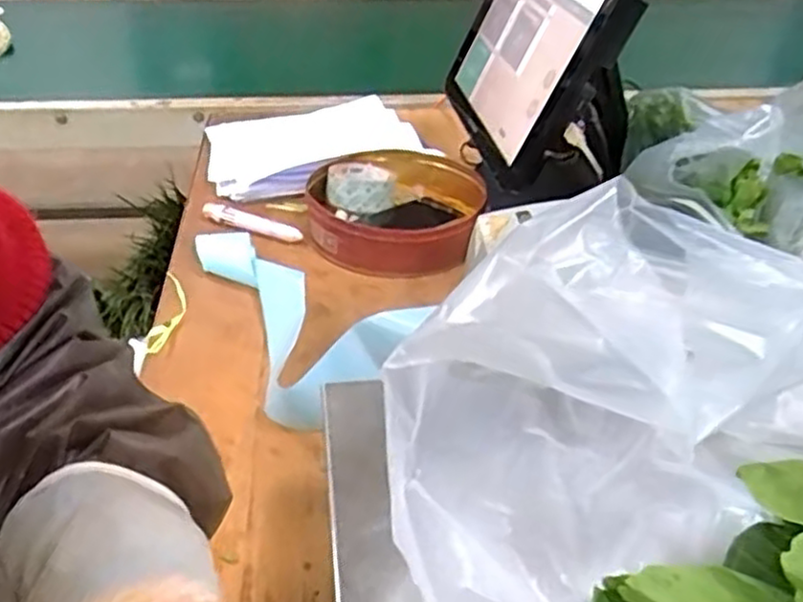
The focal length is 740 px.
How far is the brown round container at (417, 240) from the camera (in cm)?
100.5
